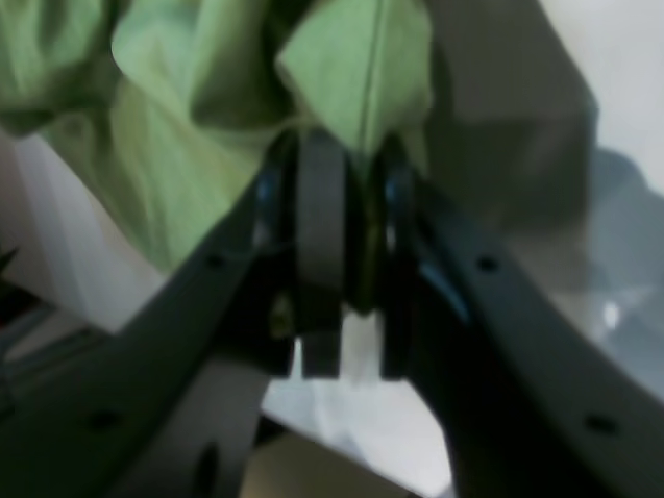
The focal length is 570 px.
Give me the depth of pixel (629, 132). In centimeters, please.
12.7 cm, roughly.
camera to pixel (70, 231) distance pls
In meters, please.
Roughly 0.547 m from the viewpoint.
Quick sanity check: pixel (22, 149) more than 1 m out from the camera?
no
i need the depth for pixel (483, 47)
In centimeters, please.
Pixel (483, 47) sits about 14.7 cm away.
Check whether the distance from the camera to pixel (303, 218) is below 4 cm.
no
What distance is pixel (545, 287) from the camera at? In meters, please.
Somewhere near 0.160 m.
